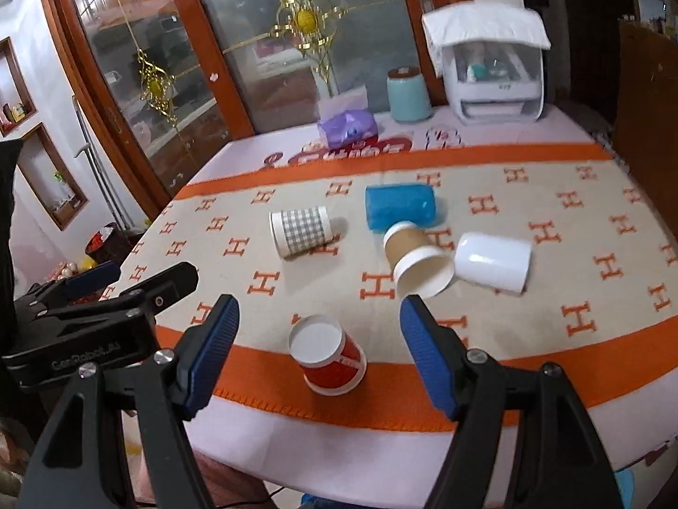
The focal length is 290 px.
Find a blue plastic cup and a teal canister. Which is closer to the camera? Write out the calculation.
Blue plastic cup: at (392, 204), depth ≈ 39.6 cm
Teal canister: at (405, 83), depth ≈ 62.5 cm
Depths: 39.6 < 62.5
Closer: blue plastic cup
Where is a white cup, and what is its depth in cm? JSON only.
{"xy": [490, 261], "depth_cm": 27.8}
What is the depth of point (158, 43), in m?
1.154
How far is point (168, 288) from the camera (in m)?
0.132
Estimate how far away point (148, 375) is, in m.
0.065
